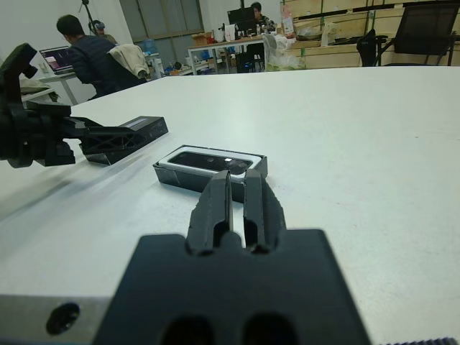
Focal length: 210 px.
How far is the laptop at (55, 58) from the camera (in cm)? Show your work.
Physical size: about 28.4 cm
Opposite edges: (53, 48), (59, 74)
Size in pixels = sqrt((59 - 53)^2 + (74 - 48)^2) = 27 px
Depth = focal length * physical size / size in pixels = 210 * 28.4 / 27 = 220.9 cm
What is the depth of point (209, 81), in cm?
70.0
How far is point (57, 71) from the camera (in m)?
2.271
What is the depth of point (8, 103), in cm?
20.6
